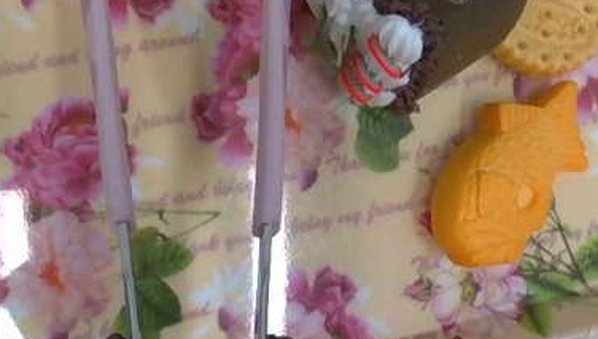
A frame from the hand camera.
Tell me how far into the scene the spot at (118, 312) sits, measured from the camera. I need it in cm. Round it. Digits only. 19
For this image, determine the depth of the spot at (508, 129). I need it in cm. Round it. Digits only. 21
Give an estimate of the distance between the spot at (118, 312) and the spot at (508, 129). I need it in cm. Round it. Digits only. 12
